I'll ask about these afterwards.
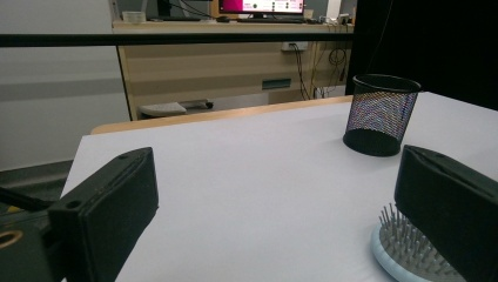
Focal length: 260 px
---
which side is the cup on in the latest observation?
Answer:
Right.
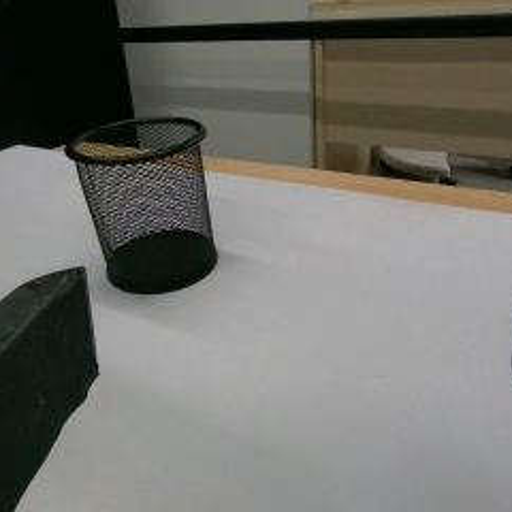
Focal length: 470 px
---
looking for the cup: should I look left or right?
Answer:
Left.
